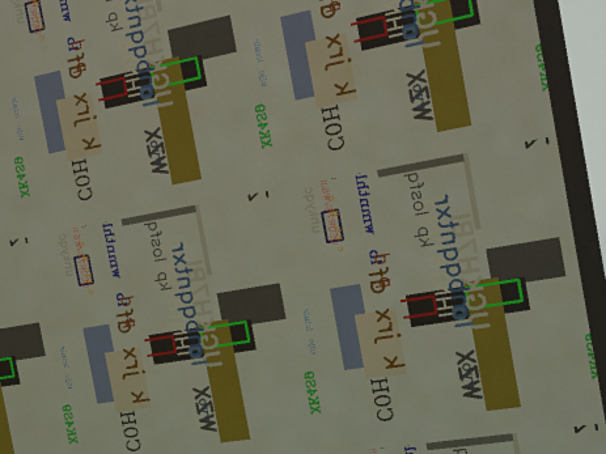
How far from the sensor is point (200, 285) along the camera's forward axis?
328 millimetres

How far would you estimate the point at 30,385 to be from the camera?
0.35 metres

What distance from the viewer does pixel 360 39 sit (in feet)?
1.01

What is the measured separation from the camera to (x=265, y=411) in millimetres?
325

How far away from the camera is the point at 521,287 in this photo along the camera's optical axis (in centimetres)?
30.1

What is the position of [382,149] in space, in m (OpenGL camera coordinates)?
(0.032, 0.031, -0.309)

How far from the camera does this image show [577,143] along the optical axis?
295 millimetres

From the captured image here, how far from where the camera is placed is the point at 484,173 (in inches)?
11.88

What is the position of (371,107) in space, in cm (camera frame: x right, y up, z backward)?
(2.7, 4.8, -30.9)

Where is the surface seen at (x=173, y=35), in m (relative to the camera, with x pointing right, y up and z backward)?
(-0.055, 0.080, -0.324)

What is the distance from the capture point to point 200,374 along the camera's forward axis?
1.082 feet

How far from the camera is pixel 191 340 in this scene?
330 mm
